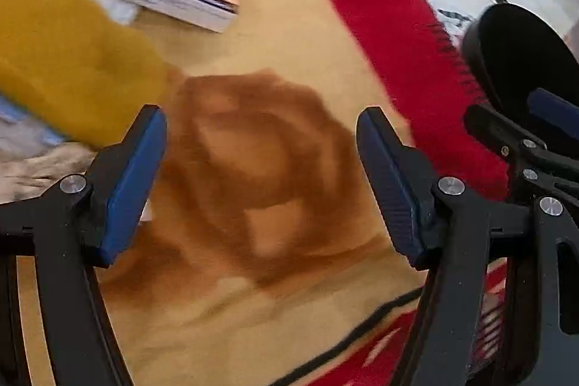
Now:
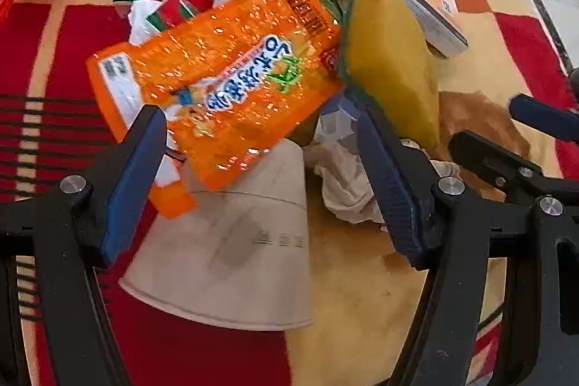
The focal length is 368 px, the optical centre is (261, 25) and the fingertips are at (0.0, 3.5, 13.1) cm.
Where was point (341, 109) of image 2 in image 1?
[5, 102]
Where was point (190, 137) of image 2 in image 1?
out of view
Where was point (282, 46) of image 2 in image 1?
out of view
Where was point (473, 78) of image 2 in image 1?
[258, 54]
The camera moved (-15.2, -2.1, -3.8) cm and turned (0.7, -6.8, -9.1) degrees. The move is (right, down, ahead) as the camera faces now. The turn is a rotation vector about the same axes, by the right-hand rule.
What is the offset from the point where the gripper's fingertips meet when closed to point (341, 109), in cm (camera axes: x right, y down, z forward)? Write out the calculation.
In image 1: (5, 102)
Lens distortion: too large to triangulate
Depth by eye ≈ 18.0 cm
Right of the camera ≈ 4.1 cm
Down from the camera ≈ 4.3 cm
Offset = (right, down, depth) - fingertips = (4.1, 4.3, 18.0) - (0.0, 3.5, 13.1) = (4.1, 0.8, 4.9) cm
If I closed now, would that point be between the fingertips? no
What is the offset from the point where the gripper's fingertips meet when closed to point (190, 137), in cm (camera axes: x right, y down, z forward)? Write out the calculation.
In image 1: out of view, so can't triangulate
Depth by eye ≈ 13.3 cm
Right of the camera ≈ -2.7 cm
Down from the camera ≈ 4.3 cm
Offset = (right, down, depth) - fingertips = (-2.7, 4.3, 13.3) - (0.0, 3.5, 13.1) = (-2.7, 0.8, 0.2) cm
If I closed now, would that point be between the fingertips? maybe
